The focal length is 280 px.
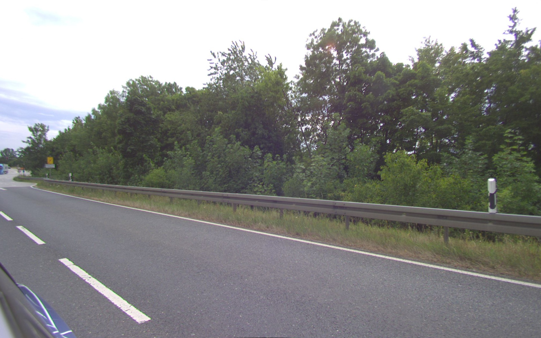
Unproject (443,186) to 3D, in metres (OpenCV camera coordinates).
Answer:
(4.41, 0.44, 7.00)

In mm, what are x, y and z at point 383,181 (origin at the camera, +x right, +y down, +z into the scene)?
(3535, 392, 8460)

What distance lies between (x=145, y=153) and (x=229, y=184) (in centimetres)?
895

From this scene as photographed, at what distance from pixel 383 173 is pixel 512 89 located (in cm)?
1032

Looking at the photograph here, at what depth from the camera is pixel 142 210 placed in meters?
10.8

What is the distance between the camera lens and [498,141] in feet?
36.2

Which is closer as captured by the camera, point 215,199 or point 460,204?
point 460,204

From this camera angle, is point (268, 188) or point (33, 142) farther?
point (33, 142)

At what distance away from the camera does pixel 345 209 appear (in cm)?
624

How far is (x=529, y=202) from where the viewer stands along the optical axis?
6.68 m

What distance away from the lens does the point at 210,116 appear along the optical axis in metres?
23.5

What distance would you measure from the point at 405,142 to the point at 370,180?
191 inches

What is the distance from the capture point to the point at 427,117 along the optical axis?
38.9 ft

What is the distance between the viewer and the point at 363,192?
8397 mm

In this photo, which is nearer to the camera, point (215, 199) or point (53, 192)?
point (215, 199)

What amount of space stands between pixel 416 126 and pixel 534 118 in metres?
4.25

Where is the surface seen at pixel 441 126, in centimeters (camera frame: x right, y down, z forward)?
(721, -164, 1154)

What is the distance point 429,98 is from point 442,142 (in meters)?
3.52

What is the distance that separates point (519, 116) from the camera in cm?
1206

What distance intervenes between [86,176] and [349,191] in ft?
77.5

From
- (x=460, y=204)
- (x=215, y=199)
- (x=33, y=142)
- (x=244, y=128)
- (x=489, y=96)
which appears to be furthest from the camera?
(x=33, y=142)

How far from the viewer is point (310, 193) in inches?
410

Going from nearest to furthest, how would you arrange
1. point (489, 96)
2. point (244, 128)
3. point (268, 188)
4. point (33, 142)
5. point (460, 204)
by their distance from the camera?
point (460, 204) → point (268, 188) → point (489, 96) → point (244, 128) → point (33, 142)
